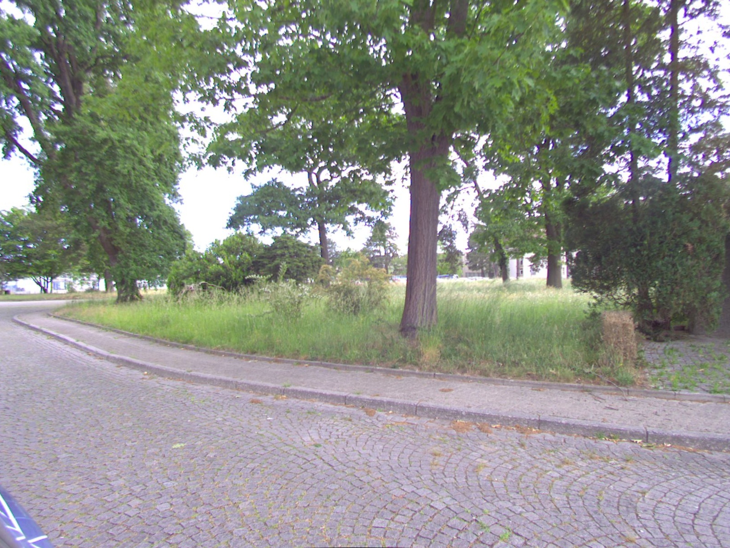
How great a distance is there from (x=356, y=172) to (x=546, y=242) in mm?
29439

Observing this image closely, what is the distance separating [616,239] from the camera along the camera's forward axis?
31.2 feet

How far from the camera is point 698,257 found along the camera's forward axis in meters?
9.06

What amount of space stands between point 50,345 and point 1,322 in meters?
11.2

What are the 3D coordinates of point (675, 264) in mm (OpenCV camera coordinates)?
(6038, -177, 8923)

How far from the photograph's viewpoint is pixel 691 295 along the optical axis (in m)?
8.87

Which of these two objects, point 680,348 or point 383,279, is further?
point 383,279

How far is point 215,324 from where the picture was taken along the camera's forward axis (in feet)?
35.3

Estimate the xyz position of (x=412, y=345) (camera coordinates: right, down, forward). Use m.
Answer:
(0.84, 1.24, 8.19)

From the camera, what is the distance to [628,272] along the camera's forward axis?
379 inches

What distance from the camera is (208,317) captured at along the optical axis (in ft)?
39.5

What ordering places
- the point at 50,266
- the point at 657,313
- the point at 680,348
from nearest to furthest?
the point at 680,348 → the point at 657,313 → the point at 50,266

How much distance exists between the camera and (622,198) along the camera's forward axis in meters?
10.2

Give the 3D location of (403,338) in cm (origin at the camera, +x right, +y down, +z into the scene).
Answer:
(69, 112, 821)

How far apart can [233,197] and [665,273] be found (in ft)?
95.1

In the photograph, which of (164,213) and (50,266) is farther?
(50,266)

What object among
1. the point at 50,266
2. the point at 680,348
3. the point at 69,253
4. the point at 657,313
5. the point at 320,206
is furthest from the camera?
the point at 50,266

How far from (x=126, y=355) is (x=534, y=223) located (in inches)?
1346

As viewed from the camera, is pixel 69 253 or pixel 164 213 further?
pixel 69 253

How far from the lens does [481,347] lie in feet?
23.4

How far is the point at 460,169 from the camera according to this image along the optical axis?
6.17 m

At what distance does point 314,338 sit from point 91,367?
4.23 meters

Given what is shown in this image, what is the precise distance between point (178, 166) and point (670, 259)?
357 inches
